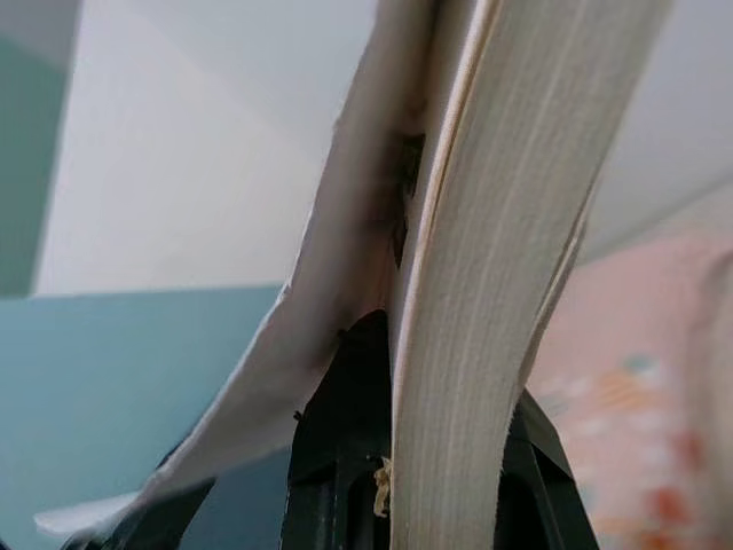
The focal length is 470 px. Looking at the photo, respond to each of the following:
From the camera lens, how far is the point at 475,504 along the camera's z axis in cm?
6.1

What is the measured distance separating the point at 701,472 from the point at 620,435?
77 millimetres

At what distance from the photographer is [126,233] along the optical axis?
3.029ft

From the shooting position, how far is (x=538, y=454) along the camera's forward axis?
0.227 ft

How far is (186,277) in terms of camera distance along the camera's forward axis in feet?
3.087

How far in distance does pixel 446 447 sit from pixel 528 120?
40 millimetres

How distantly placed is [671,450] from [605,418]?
6.3 centimetres

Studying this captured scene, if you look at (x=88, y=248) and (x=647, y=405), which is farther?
(x=88, y=248)

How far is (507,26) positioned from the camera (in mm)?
48

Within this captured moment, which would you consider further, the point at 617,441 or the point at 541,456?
the point at 617,441

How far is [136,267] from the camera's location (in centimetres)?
91.5

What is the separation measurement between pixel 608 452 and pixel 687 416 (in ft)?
0.355

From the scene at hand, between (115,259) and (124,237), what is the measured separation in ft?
0.153

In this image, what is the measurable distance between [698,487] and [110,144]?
109.3 cm

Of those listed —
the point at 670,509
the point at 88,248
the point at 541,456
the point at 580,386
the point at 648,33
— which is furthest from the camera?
the point at 88,248

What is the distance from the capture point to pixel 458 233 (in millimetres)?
55

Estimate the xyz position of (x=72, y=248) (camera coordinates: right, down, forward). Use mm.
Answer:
(-553, -39, 885)

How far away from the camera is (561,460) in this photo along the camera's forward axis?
7.1 cm

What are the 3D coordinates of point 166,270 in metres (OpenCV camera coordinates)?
(-0.396, 0.004, 0.933)

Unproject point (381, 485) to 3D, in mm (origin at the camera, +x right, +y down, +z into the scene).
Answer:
(2, 29, 63)

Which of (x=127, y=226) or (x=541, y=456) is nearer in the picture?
(x=541, y=456)

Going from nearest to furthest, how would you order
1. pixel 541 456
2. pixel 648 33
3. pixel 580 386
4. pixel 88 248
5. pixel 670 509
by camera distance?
1. pixel 648 33
2. pixel 541 456
3. pixel 670 509
4. pixel 580 386
5. pixel 88 248

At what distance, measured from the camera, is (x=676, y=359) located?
1.817 ft
